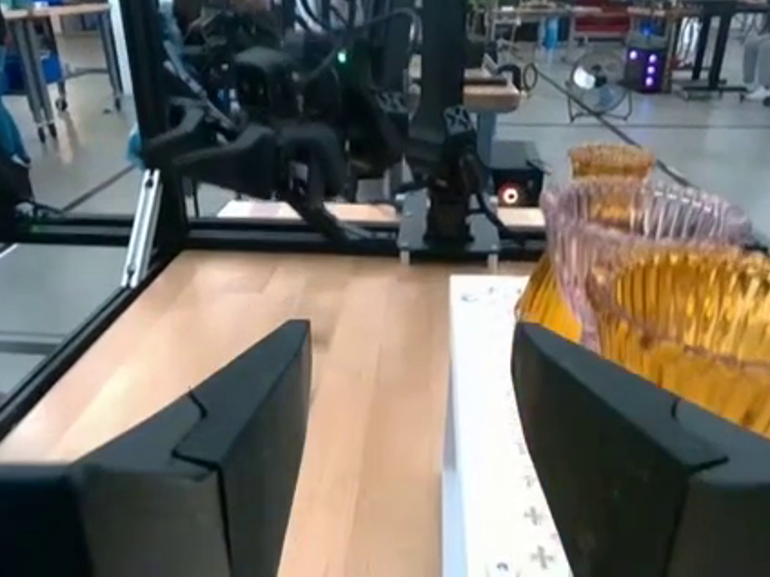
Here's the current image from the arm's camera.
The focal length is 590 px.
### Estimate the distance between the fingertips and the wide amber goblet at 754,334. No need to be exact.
113 mm

